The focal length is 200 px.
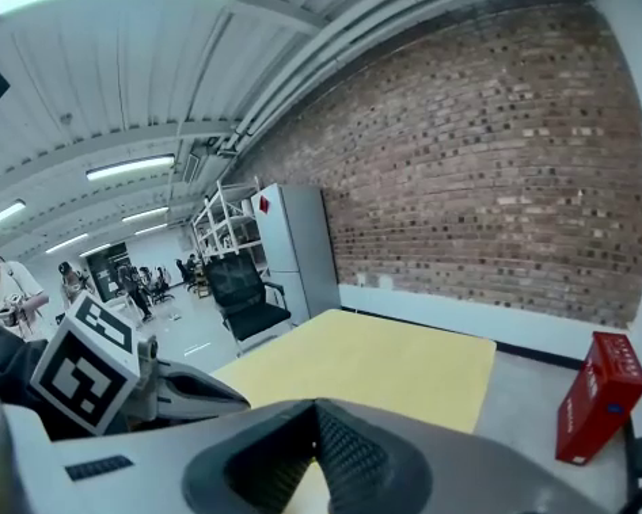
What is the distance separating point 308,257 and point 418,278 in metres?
1.030

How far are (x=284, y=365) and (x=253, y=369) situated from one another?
91mm

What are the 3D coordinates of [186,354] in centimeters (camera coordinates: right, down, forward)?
(-161.4, 110.5, 198.2)

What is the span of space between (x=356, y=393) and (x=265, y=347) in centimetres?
35.2

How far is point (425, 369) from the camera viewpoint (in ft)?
1.223

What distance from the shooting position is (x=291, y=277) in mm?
1986

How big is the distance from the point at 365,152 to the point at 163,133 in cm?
239.0

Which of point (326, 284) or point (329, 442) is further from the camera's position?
point (326, 284)

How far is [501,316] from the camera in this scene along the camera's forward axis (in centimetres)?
116.8

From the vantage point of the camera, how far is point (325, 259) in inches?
85.95

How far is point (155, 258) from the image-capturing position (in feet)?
14.640

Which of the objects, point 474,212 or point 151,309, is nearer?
point 474,212

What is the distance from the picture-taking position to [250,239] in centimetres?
355.9

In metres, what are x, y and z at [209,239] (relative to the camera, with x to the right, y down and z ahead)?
(-2.501, -0.464, 4.349)

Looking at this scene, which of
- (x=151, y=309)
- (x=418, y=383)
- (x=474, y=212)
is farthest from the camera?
(x=151, y=309)

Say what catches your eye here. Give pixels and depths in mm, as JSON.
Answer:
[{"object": "table", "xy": [369, 368], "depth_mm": 417}]

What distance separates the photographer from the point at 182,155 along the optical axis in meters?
2.997

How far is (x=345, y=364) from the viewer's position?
0.448 m
